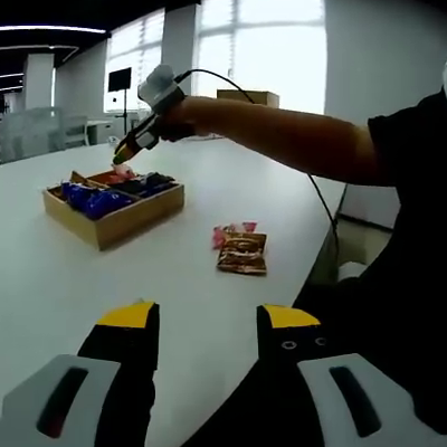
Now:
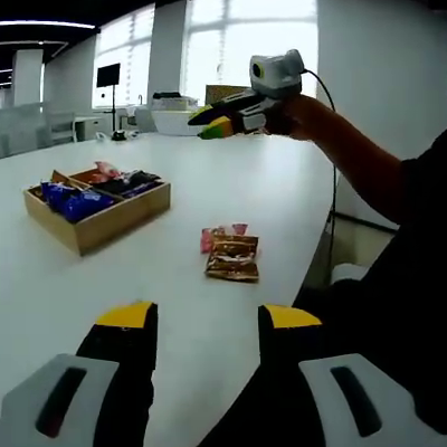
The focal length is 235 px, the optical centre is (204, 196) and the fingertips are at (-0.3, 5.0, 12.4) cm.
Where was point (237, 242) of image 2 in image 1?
[246, 239]
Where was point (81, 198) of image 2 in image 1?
[100, 197]
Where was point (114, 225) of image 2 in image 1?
[132, 222]
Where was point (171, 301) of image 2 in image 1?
[180, 296]
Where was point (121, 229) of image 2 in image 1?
[139, 226]
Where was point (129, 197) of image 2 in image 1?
[145, 196]
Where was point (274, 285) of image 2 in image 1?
[280, 279]
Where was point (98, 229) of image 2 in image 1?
[117, 226]
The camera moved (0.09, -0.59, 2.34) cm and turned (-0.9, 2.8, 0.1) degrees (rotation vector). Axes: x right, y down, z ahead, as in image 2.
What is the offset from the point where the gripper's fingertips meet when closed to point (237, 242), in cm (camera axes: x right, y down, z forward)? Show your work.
Same point in image 1: (246, 239)
Lens distortion: small
Without the rotation = (246, 239) rotated by (0.9, -2.8, -0.1) degrees = (234, 235)
Parallax in y = 235 - 242 = -7 px, too small to triangulate
Depth: about 29.7 cm
Right of the camera: about 4.3 cm
Down from the camera: about 6.0 cm
Offset = (right, down, depth) - fingertips = (4.3, 6.0, 29.7) - (-0.3, 5.0, 12.4) = (4.6, 1.0, 17.3) cm
Would closing now pinch that exact spot? no
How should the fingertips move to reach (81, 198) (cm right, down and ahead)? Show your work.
Same point in image 1: (100, 197)
Lens distortion: too large to triangulate
Depth: about 27.3 cm
Right of the camera: about -15.9 cm
Down from the camera: about 0.2 cm
Offset = (right, down, depth) - fingertips = (-15.9, 0.2, 27.3) - (-0.3, 5.0, 12.4) = (-15.6, -4.8, 14.9) cm
Would closing now pinch that exact spot? no
